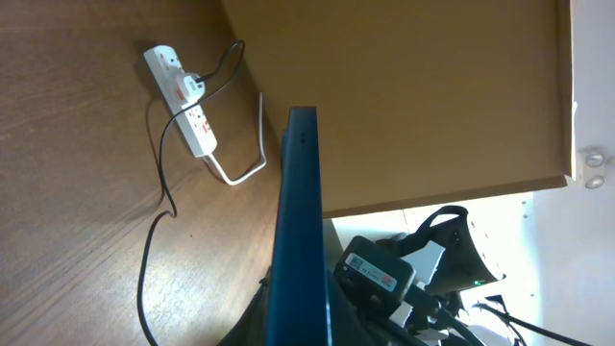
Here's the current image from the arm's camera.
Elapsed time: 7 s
Input: Determine whether the spot at (233, 208) is positioned at a distance of less than 28 centimetres from the camera.
Output: No
Input: Estimate depth: the socket seen at (183, 101).
Output: 53.8 centimetres
Input: Out of the spot at (568, 153) and the spot at (106, 226), which one is the farther away?
Output: The spot at (568, 153)
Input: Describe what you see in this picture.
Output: A tilted, wide-angle view shows a wooden surface with a white power strip and a black cable, a large brown panel, a dark blue object in front, and black equipment with cables at the lower right.
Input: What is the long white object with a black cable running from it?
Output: A power strip
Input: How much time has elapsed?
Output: 7 seconds have elapsed.
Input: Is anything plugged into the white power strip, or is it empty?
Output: Something is plugged in
